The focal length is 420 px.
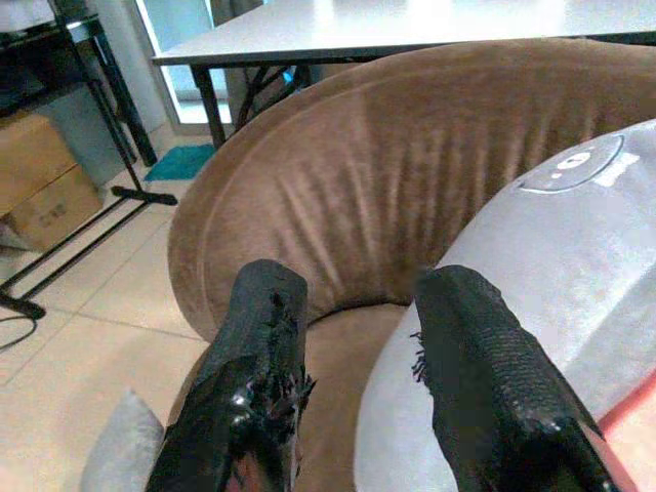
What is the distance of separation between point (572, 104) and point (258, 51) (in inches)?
20.33

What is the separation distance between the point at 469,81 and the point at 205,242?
402mm

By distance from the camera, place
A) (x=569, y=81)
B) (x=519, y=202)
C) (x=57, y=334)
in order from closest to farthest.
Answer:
1. (x=519, y=202)
2. (x=569, y=81)
3. (x=57, y=334)

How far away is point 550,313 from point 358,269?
1.257 feet

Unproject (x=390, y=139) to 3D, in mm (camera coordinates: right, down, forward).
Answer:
(86, -140, 569)

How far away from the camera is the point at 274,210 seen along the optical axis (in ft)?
1.860

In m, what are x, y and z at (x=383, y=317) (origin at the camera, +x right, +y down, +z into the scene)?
(0.088, 0.118, 0.650)

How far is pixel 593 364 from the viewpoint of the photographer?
25.6 cm

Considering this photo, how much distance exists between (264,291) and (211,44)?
897 mm

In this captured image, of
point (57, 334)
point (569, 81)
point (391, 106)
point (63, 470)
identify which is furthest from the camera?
point (57, 334)

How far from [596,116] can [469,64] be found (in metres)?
0.166

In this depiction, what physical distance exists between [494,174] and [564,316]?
30.6cm

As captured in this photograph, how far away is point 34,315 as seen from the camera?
1.300m

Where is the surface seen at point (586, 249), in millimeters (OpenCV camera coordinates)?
(163, 5, 259)

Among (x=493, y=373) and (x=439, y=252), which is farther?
(x=439, y=252)

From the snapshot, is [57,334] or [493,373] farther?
[57,334]

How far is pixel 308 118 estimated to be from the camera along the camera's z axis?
1.904ft

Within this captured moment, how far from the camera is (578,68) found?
0.484 m

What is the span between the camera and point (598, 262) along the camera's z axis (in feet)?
0.829

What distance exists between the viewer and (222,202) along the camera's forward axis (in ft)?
1.797

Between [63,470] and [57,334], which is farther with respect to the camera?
[57,334]

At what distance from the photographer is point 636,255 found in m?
0.243

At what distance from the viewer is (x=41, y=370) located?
1.140 metres
